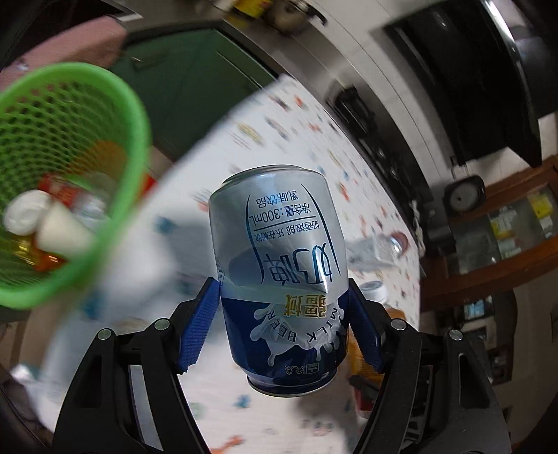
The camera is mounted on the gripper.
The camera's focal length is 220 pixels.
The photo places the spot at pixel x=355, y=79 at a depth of 87 centimeters.
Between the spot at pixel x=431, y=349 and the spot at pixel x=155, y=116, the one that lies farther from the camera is the spot at pixel x=155, y=116.
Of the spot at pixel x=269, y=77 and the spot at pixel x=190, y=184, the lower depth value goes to the spot at pixel x=190, y=184.
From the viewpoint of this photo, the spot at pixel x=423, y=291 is 105 centimeters away.
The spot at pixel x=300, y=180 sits 9 centimeters from the camera.
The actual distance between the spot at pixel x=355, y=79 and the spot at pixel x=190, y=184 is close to 108 centimeters.
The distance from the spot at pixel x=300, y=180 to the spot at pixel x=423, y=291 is 134 centimeters.
